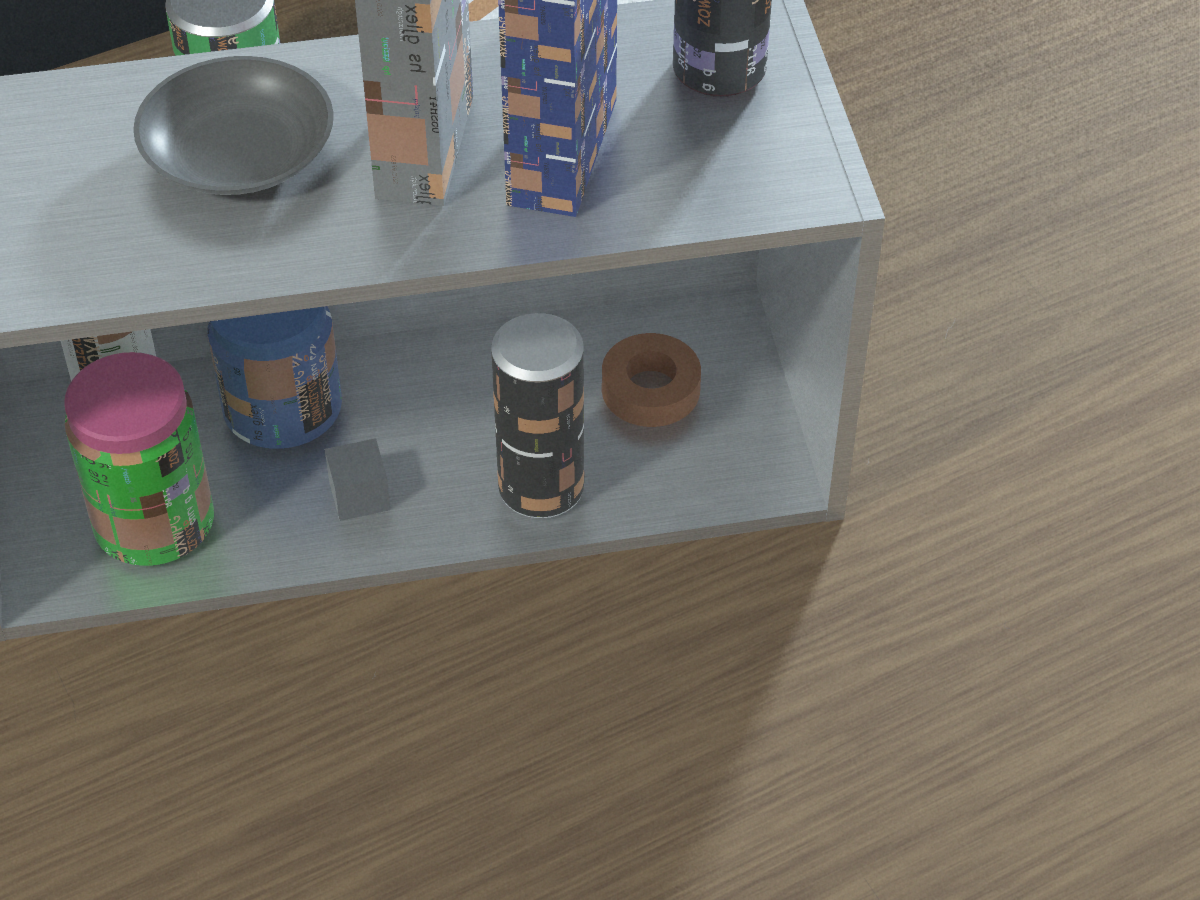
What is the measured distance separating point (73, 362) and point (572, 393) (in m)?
0.302

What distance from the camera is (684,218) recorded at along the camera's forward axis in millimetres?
1218

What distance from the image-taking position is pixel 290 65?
1.263m

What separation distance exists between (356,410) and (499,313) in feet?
0.394

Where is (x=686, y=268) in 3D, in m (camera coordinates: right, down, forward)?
(0.057, -0.119, 1.506)

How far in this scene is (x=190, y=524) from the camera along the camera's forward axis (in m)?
1.362

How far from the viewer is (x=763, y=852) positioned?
4.156ft

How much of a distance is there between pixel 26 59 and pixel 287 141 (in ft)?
2.212

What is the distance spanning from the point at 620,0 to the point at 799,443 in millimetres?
401

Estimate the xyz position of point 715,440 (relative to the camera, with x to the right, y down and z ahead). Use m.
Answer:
(0.073, -0.006, 1.442)

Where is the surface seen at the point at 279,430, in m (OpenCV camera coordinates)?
(-0.198, -0.012, 1.416)

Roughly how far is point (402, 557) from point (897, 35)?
1.982ft

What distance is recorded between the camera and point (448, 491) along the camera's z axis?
4.644 feet

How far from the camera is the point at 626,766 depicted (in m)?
1.302

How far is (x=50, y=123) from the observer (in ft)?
4.149

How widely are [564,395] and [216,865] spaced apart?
0.328m

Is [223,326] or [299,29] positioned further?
[299,29]

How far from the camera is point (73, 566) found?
1378 millimetres

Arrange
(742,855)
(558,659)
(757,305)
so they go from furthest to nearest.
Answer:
(757,305), (558,659), (742,855)

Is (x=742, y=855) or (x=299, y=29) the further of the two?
(x=299, y=29)

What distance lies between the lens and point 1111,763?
1.304m

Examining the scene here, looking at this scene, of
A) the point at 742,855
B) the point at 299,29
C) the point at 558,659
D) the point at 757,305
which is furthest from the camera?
the point at 299,29

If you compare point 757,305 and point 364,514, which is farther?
point 757,305
